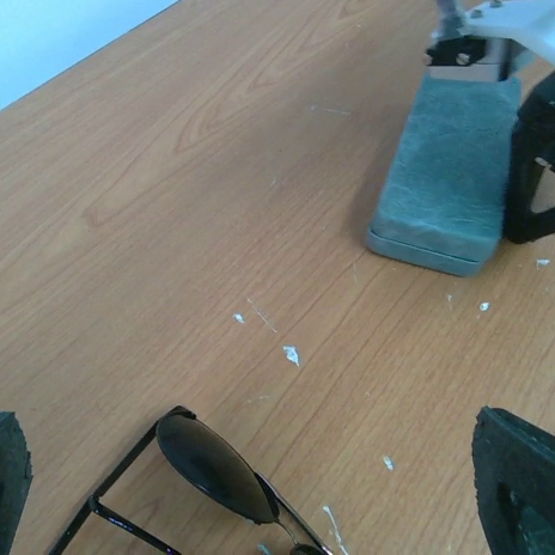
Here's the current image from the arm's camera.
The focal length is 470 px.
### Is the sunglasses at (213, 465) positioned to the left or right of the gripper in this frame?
Left

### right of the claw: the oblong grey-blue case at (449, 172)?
Yes

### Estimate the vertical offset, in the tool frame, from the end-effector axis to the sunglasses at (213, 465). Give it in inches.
3.1 in down

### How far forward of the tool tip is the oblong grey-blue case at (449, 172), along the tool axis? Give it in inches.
7.9 in

